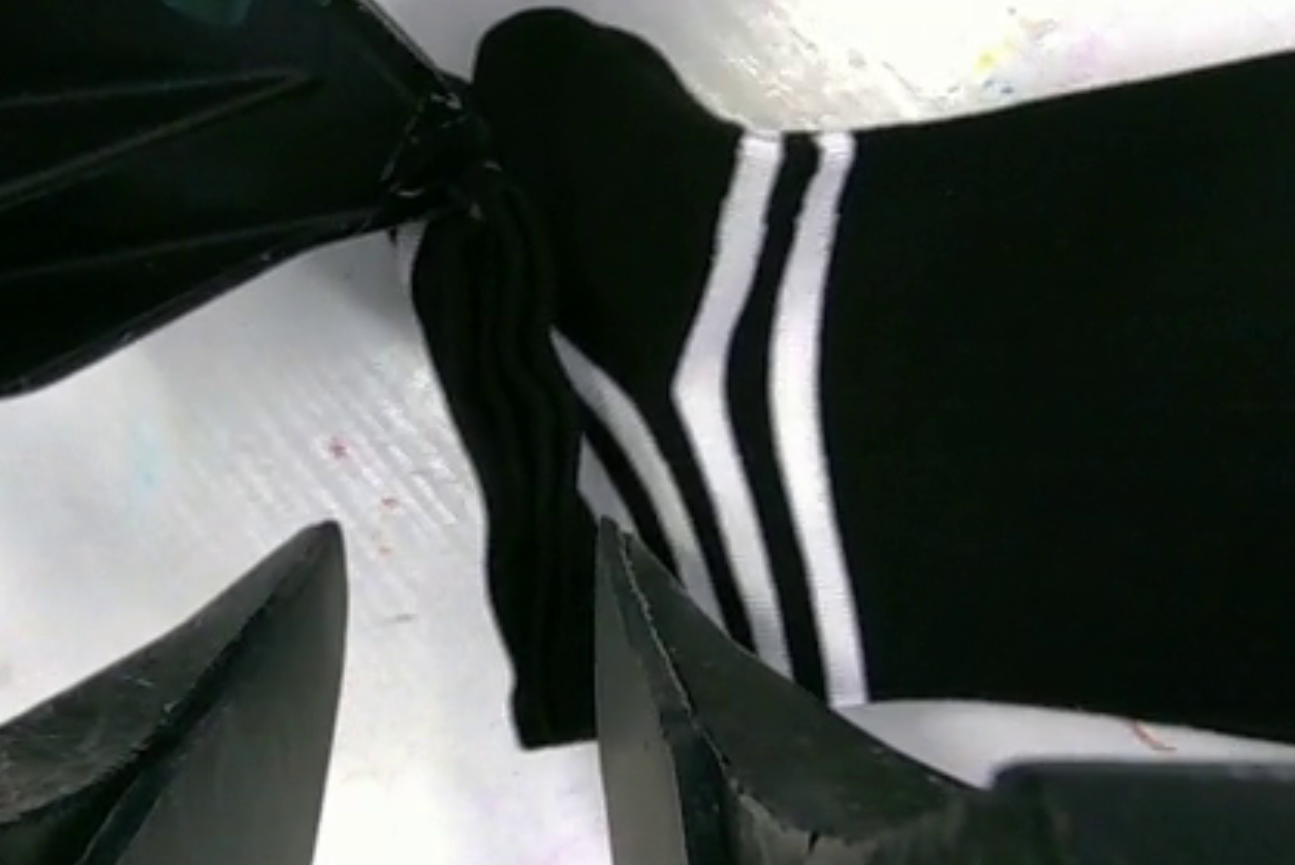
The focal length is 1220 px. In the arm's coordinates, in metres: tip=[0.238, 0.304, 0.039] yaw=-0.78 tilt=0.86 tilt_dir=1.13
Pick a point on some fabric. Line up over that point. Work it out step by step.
Fabric: at (1051, 401)
Where the gripper would land: (531, 529)
Error right in the image ~ 0.066 m
Error up in the image ~ 0.019 m
Image right, in the arm's axes = (cos(yaw), sin(yaw)) = (cos(-0.78), sin(-0.78)) = (0.711, -0.703)
Image up, in the arm's axes = (-sin(yaw), cos(yaw)) = (0.703, 0.711)
Move = error right * image right + error up * image up = 0.066 * (0.711, -0.703) + 0.019 * (0.703, 0.711) = (0.060, -0.033) m
Target = tip + move = (0.238, 0.304) + (0.060, -0.033) = (0.298, 0.271) m
Distance to move = sqrt(0.060**2 + (-0.033)**2) = 0.068 m
Lined up already (within 0.02 m)? 0.068 >= 0.02, so no
